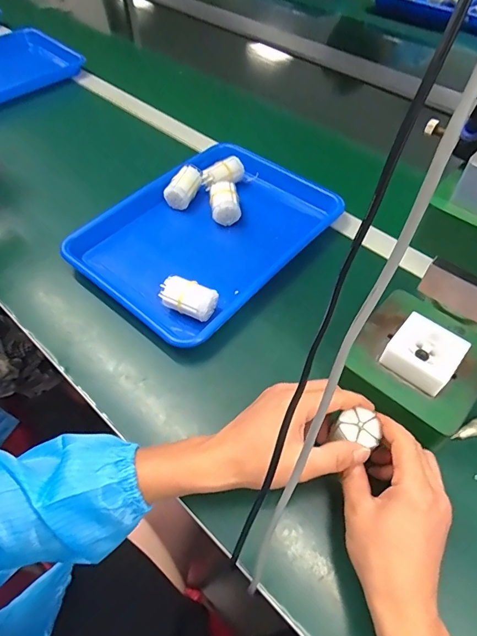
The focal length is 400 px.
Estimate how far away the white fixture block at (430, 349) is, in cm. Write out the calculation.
Opposite edges: (392, 336), (453, 375)
Physical span ≈ 7.0 cm
Apparent span = √((453 − 392)² + (375 − 336)²) = 72 px
Distance = focal length × physical span ÷ apparent span = 400 × 7.0 ÷ 72 = 38.9 cm
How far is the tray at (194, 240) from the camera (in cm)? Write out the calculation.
Opposite edges: (122, 306), (275, 164)
Physical span ≈ 28.9 cm
Apparent span = √((275 − 122)² + (306 − 164)²) = 209 px
Distance = focal length × physical span ÷ apparent span = 400 × 28.9 ÷ 209 = 55.3 cm
